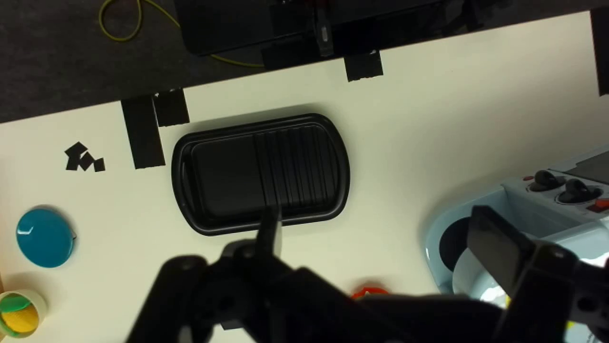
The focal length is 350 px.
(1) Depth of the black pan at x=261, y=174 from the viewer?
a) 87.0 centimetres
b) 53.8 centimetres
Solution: b
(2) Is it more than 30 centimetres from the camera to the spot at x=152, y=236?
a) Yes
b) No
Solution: a
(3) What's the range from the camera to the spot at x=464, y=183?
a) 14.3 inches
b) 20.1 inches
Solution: b
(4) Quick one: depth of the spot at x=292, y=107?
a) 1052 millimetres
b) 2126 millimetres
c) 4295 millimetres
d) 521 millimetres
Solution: d
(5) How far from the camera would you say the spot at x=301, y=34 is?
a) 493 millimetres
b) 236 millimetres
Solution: a
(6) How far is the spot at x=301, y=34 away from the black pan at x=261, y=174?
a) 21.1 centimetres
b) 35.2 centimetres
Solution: a
